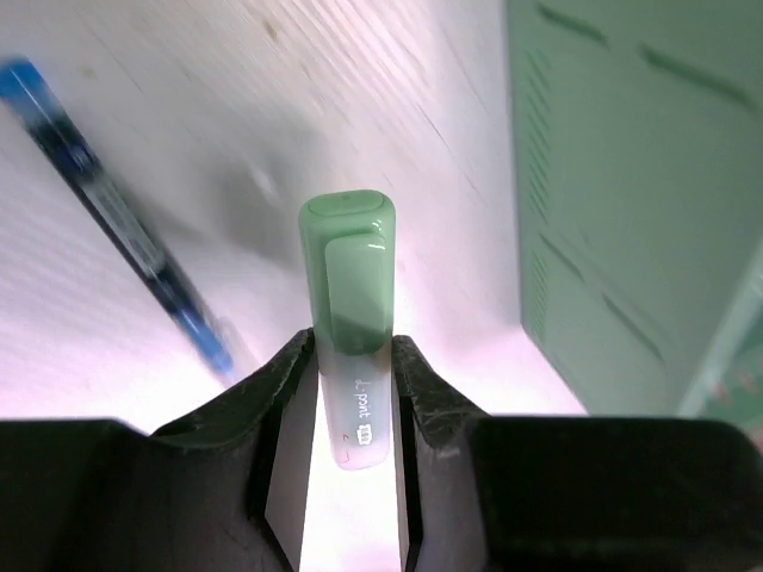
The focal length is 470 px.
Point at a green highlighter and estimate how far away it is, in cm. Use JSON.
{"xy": [346, 227], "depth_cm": 11.0}
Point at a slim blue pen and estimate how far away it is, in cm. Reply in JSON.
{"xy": [25, 89], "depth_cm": 9.9}
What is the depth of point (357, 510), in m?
0.34
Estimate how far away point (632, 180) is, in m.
0.11
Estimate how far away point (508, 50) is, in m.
0.14
